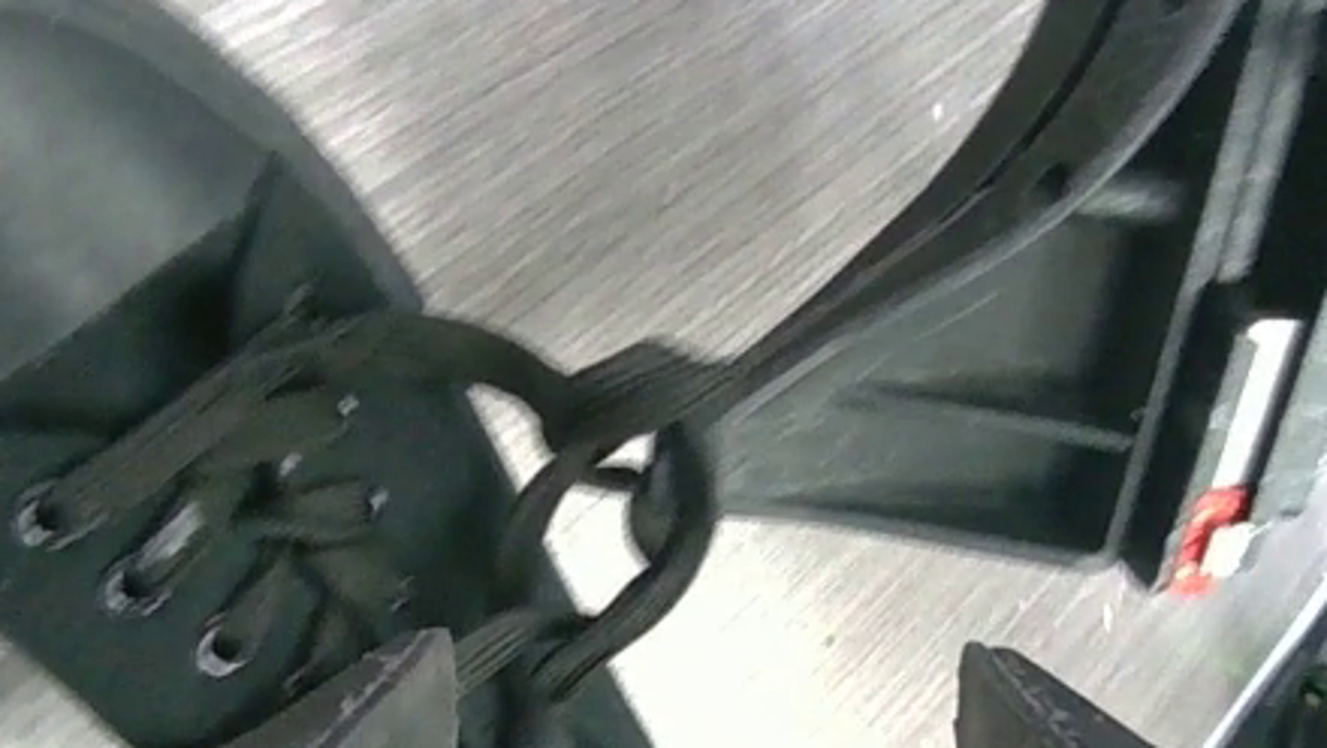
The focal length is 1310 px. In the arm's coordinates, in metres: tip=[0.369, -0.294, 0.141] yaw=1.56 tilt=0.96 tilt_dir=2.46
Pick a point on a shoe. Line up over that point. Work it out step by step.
Shoe: pixel (116, 375)
Going straight down, the gripper lands at: (365, 547)
Gap right in the image ≈ -0.036 m
Gap up in the image ≈ 0.029 m
Image right, in the arm's axes = (cos(yaw), sin(yaw)) = (cos(1.56), sin(1.56)) = (0.011, 1.000)
Image up, in the arm's axes = (-sin(yaw), cos(yaw)) = (-1.000, 0.011)
Move = gap right × image right + gap up × image up = -0.036 × (0.011, 1.000) + 0.029 × (-1.000, 0.011) = (-0.029, -0.036) m
Goal = tip + move = (0.369, -0.294) + (-0.029, -0.036) = (0.340, -0.330) m
Length of the move = √((-0.029)² + (-0.036)²) = 0.046 m
Lined up already (within 0.02 m)? 0.046 ≥ 0.02, so no
